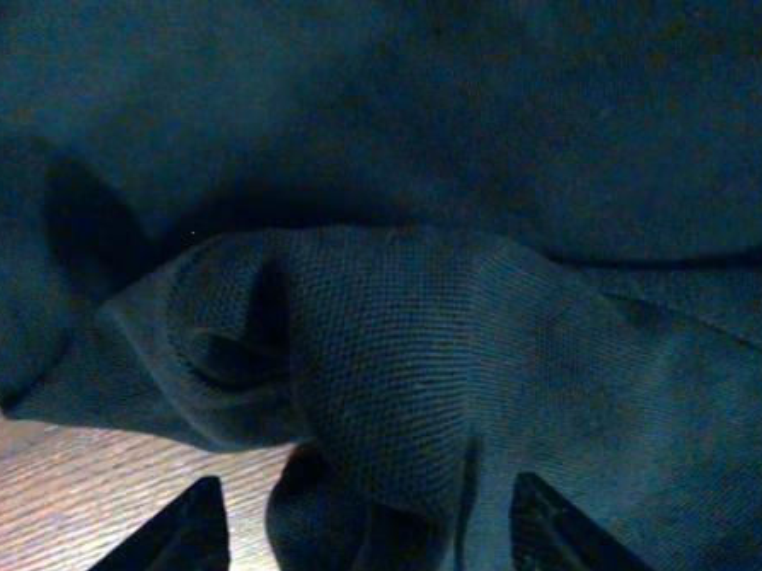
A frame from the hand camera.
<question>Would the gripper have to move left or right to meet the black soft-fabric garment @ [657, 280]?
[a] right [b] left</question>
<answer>[a]</answer>
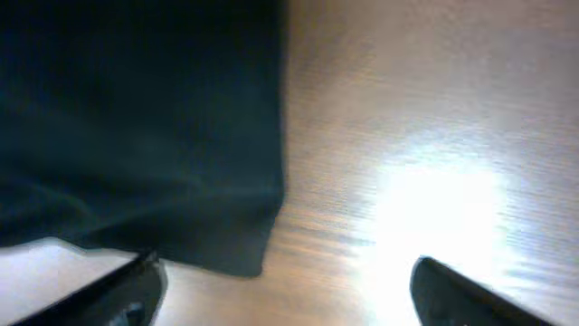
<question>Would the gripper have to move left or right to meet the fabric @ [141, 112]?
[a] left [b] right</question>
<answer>[a]</answer>
